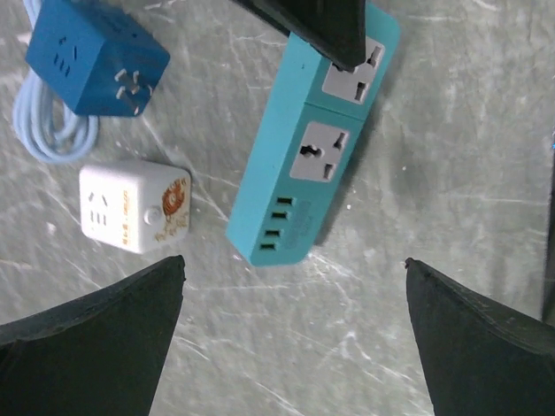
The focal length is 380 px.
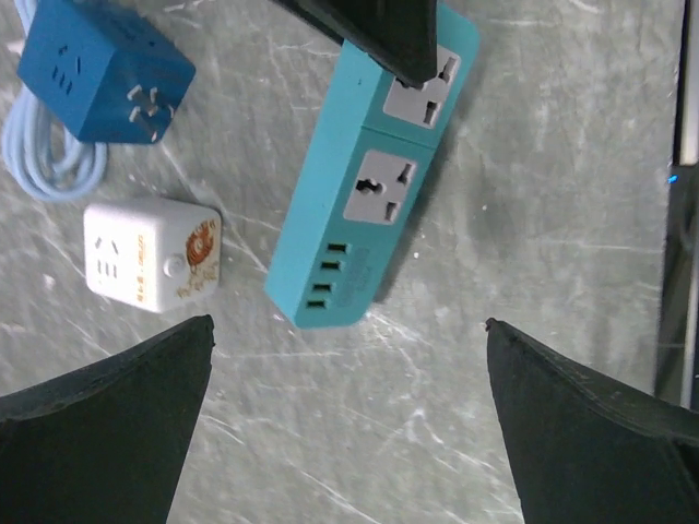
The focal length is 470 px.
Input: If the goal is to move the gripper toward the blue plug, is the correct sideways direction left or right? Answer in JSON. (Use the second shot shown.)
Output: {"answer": "left"}
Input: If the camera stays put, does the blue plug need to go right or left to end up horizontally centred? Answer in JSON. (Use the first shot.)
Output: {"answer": "right"}
